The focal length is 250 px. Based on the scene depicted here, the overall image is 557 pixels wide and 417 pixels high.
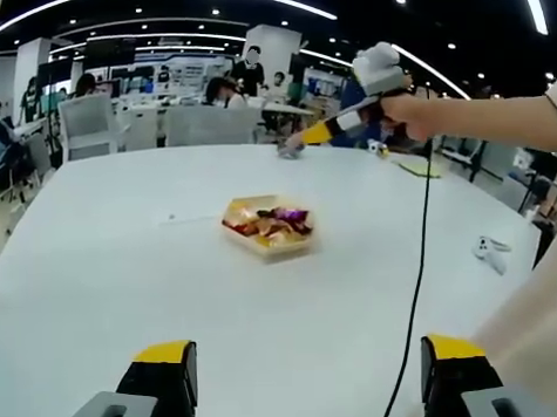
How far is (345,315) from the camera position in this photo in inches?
13.79

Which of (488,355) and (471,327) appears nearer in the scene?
(488,355)

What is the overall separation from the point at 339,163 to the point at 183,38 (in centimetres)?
578.8

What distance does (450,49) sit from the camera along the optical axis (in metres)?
3.093

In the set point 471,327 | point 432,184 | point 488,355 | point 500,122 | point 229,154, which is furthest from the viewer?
point 432,184

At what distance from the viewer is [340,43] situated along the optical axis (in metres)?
4.782

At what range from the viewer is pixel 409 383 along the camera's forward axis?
0.239 meters

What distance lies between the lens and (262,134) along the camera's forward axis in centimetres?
411.3

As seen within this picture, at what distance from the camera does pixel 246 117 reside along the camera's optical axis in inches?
50.61

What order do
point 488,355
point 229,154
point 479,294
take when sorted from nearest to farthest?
point 488,355
point 479,294
point 229,154

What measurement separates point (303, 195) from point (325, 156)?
0.518m

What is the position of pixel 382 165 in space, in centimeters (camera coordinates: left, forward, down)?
(-54.2, 121.4, -23.2)

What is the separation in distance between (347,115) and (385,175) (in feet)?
2.765

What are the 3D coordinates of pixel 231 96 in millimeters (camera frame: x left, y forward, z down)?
(459, 2163, -1057)

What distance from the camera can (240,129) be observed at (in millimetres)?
1270

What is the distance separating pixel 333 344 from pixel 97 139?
192.8 centimetres

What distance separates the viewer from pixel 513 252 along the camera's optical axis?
60.0cm

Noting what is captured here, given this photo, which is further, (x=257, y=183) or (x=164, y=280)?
(x=257, y=183)

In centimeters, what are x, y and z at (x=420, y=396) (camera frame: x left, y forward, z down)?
(-18.3, 21.9, 24.9)

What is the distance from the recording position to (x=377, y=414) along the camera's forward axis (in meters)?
0.204

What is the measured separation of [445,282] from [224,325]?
0.455 metres

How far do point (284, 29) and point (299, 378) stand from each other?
603.9cm
